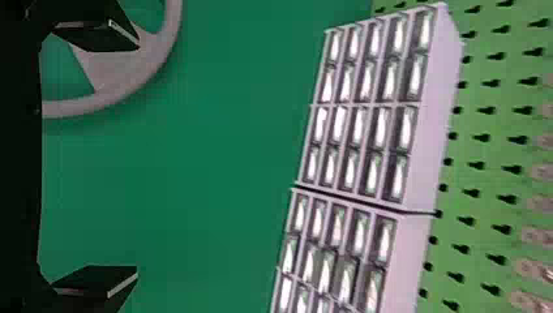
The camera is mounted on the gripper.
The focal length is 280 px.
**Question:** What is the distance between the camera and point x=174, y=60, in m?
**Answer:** ~0.399 meters.

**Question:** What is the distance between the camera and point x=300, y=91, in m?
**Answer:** ~0.563 meters.

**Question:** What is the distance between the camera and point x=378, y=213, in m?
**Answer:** ~0.441 meters.

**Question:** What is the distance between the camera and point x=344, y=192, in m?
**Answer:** ~0.494 meters.

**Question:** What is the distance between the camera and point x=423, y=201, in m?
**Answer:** ~0.477 meters.

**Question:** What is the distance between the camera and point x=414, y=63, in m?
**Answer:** ~0.441 meters.

